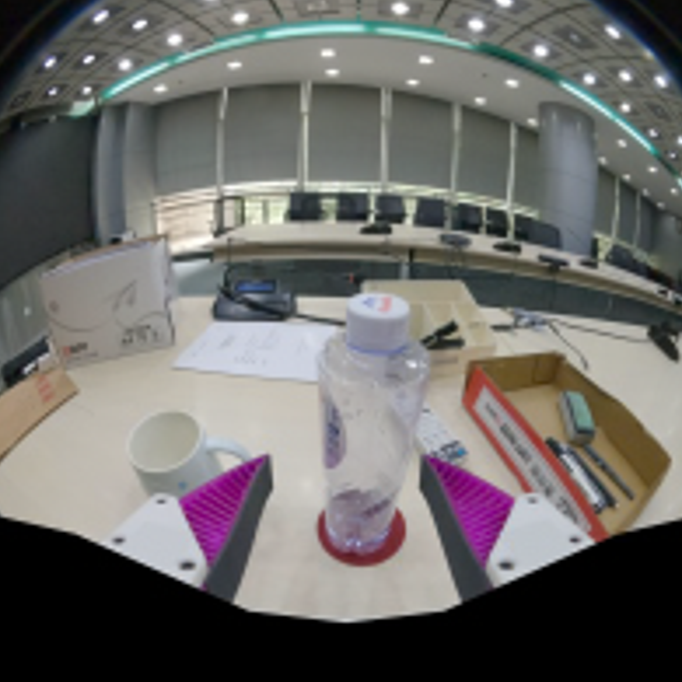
- Check whether the camera can see a red coaster. Yes or no?
- yes
- Pixel [197, 330] is how far from the camera? No need to be exact.
- Its depth is about 64 cm.
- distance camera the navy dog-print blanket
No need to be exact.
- I don't see the navy dog-print blanket anywhere in the frame.
